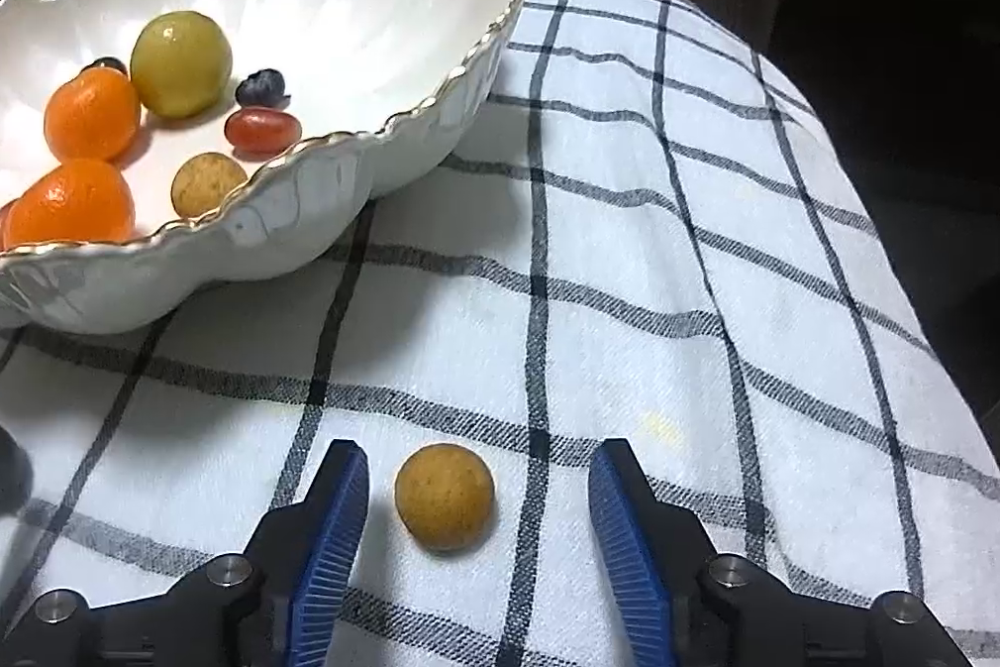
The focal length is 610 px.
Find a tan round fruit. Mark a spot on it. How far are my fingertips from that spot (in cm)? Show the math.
Where the fingertips would meet: pixel (483, 457), depth ≈ 12.9 cm
Tan round fruit: pixel (446, 497), depth ≈ 12.0 cm
Ahead = object depth - fingertip depth = 12.0 - 12.9 = -0.9 cm
Right of the fingertips ≈ -0.8 cm
Down from the fingertips ≈ 0.6 cm
Straight-line distance = √(ahead² + right² + down²) = √((-0.9)² + (-0.8)² + 0.6²) = 1.3 cm
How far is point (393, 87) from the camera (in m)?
0.24
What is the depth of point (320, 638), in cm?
7.6
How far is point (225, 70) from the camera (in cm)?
23.1
